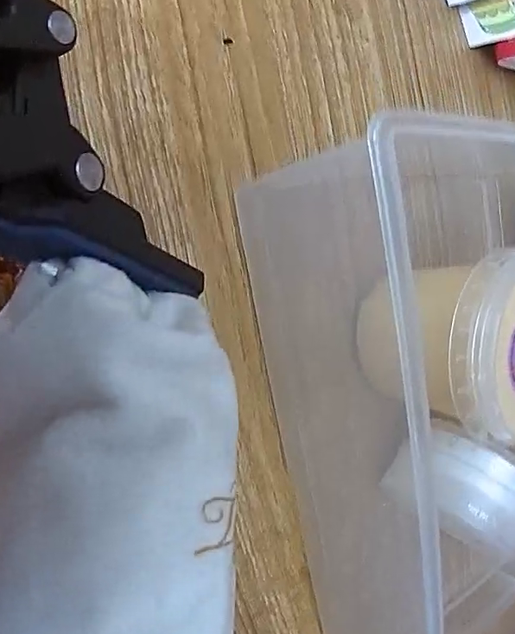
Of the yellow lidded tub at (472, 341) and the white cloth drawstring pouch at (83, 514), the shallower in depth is the white cloth drawstring pouch.
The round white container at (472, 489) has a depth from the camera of 16.8 cm.
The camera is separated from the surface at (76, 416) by 7.6 cm.
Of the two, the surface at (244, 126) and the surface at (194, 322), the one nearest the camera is the surface at (194, 322).
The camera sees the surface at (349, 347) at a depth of 14.1 cm.
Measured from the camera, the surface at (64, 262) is 8.8 cm away.
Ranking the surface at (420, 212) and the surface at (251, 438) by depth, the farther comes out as the surface at (420, 212).
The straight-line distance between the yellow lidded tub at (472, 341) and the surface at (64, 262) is 11.5 cm.
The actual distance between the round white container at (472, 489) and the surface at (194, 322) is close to 12.6 cm.
